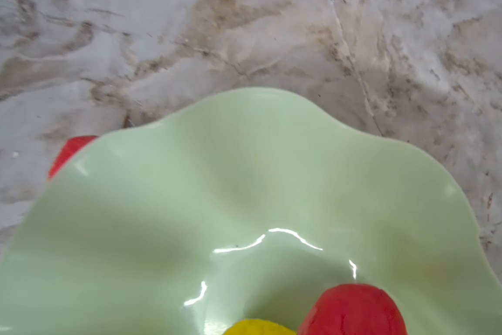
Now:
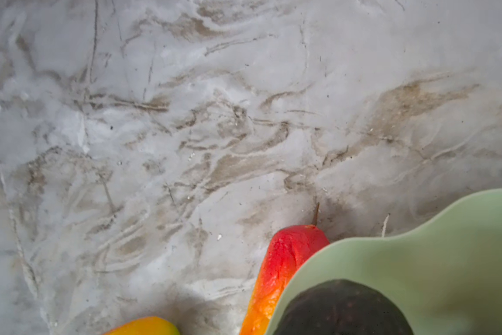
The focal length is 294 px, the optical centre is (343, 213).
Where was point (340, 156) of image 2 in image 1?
[153, 67]
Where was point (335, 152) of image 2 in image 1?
[147, 62]
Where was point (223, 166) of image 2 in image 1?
[11, 71]
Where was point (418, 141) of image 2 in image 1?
[234, 56]
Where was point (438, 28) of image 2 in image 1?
out of view
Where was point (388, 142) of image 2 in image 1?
[204, 55]
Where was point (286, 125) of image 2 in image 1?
[88, 26]
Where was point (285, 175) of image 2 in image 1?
[91, 85]
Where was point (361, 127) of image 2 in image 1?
[175, 37]
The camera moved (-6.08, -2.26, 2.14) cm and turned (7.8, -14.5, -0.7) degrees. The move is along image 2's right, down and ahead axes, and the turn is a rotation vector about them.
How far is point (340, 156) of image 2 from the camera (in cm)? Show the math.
In image 1: (153, 67)
Lens distortion: small, but non-square pixels can throw off triangulation
Depth ≈ 18.3 cm
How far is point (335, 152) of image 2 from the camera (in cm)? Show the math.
In image 1: (147, 62)
Lens distortion: small, but non-square pixels can throw off triangulation
Depth ≈ 18.4 cm
